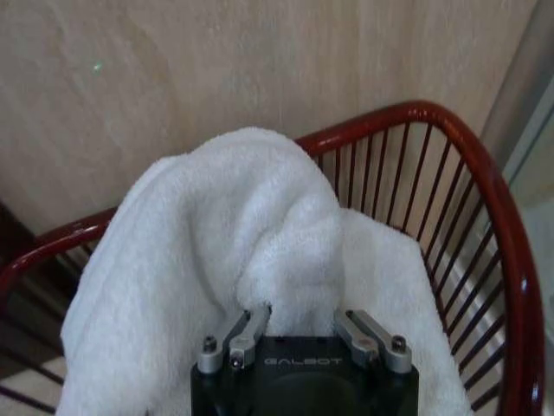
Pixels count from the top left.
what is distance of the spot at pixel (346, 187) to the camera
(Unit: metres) Its depth is about 0.298 m.
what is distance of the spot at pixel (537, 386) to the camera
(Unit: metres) Its depth is about 0.145 m.
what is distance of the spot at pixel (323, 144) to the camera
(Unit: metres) Its depth is about 0.260 m.
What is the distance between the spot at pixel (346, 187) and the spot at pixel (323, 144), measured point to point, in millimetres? Estimated: 56 mm.
